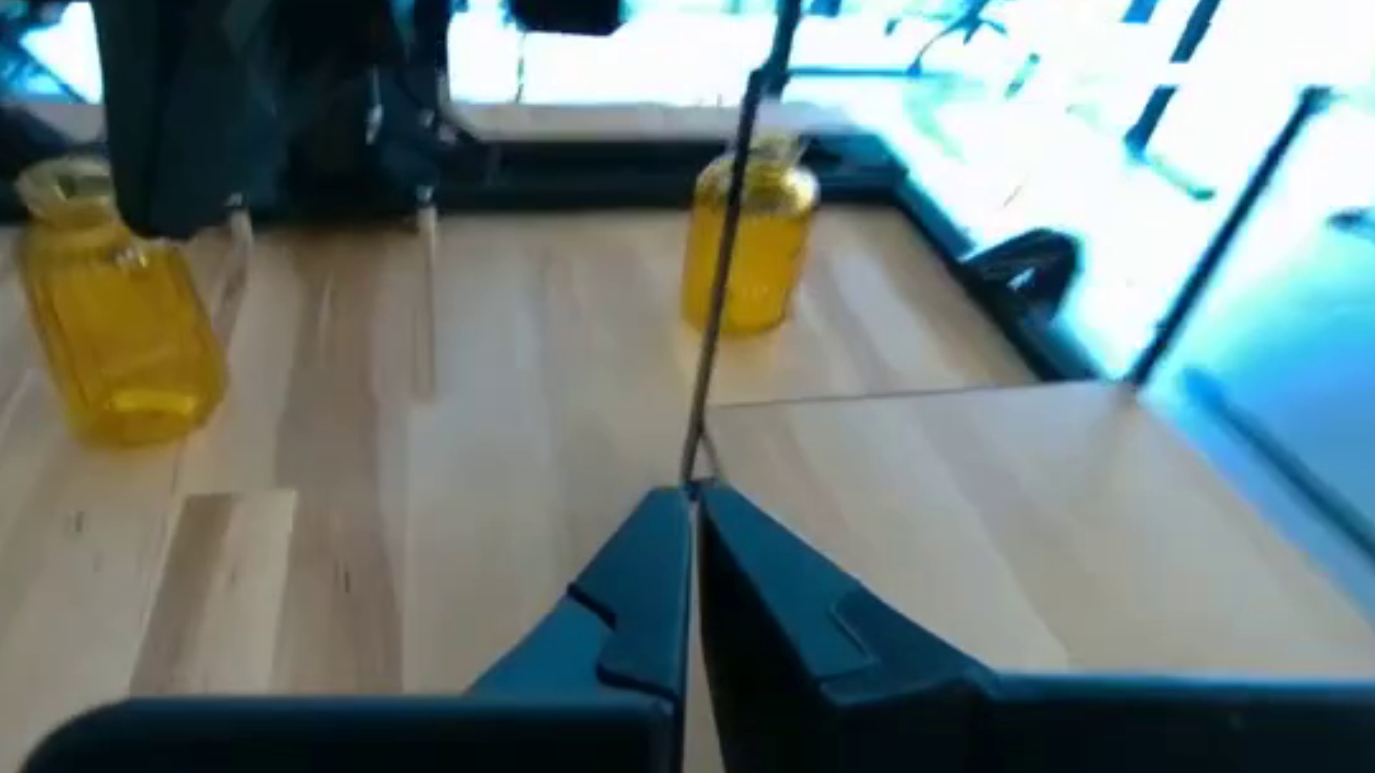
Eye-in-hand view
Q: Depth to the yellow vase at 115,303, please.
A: Somewhere near 12.6 in.
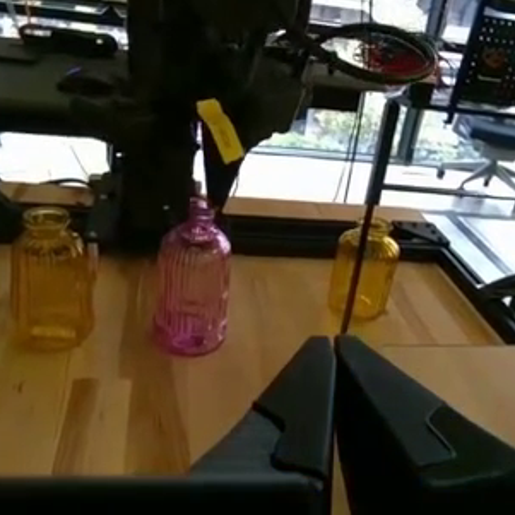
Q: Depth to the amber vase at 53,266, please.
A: Somewhere near 17.1 in.
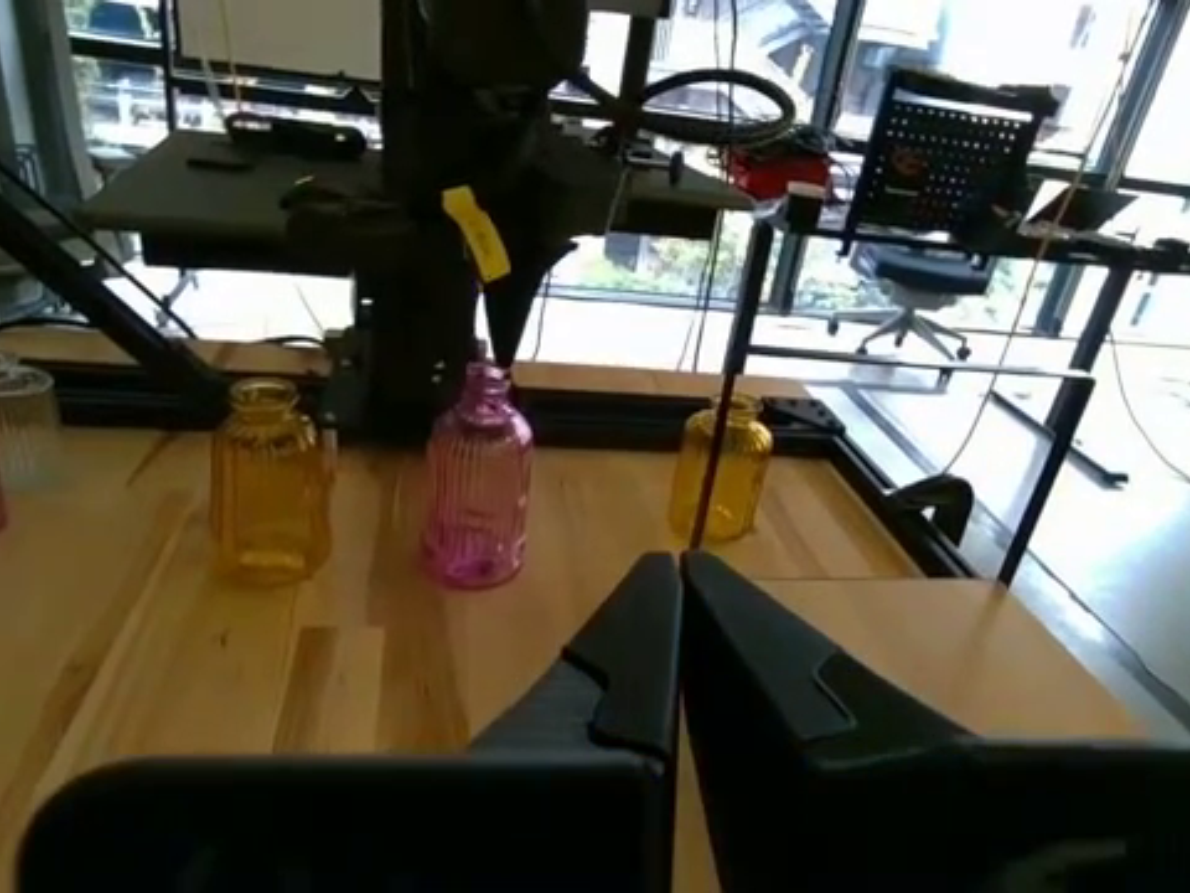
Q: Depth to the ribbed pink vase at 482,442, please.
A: Somewhere near 18.0 in.
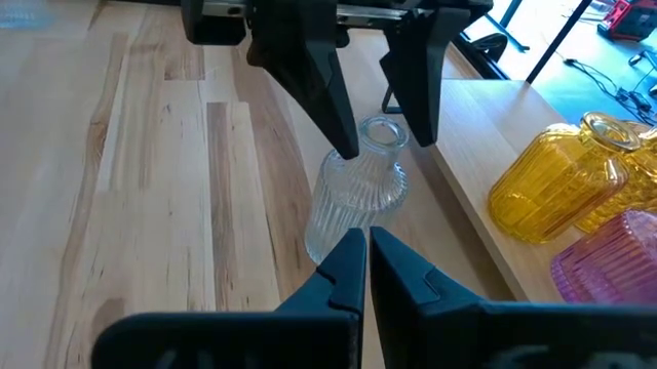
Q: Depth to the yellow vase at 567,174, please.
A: Somewhere near 8.6 in.
